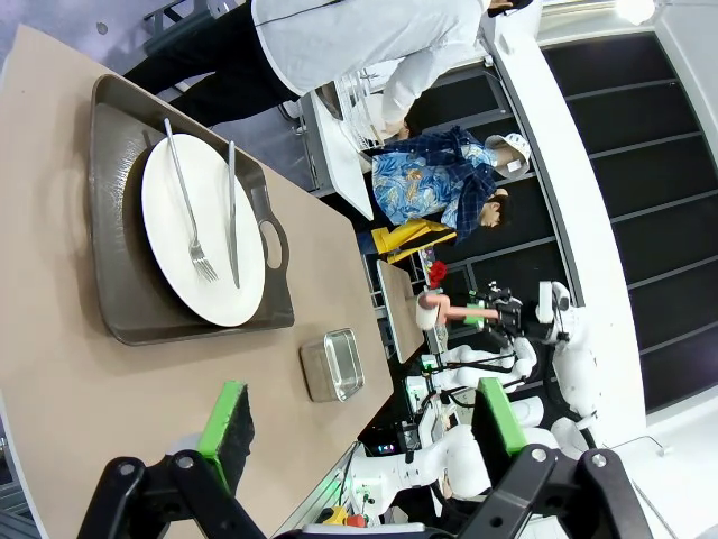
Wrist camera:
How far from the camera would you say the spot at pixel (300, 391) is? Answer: around 26.1 inches
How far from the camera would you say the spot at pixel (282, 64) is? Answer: around 39.1 inches
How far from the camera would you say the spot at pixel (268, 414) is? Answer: around 21.6 inches
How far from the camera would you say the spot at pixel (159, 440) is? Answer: around 13.5 inches
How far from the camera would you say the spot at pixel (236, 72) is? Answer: around 40.2 inches
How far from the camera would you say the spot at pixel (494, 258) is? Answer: around 176.1 inches
